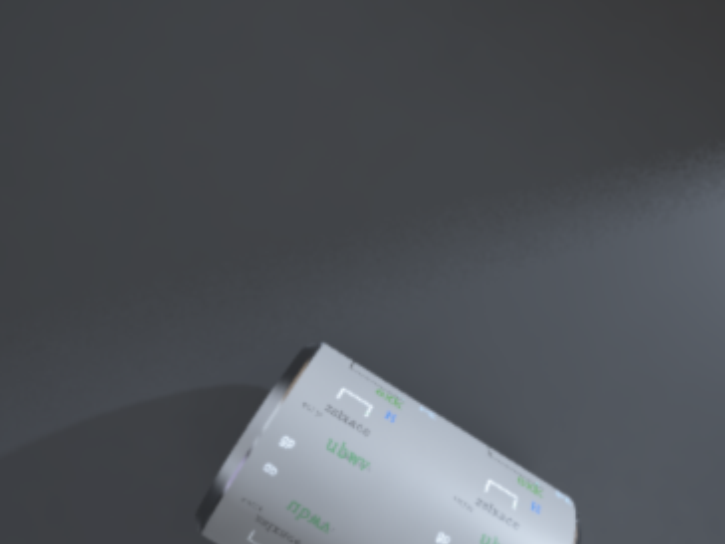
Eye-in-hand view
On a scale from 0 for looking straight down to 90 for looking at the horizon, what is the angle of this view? 6 deg
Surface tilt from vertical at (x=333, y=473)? 80 deg
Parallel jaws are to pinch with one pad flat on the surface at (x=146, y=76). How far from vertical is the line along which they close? 0 deg
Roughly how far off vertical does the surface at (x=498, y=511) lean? 54 deg
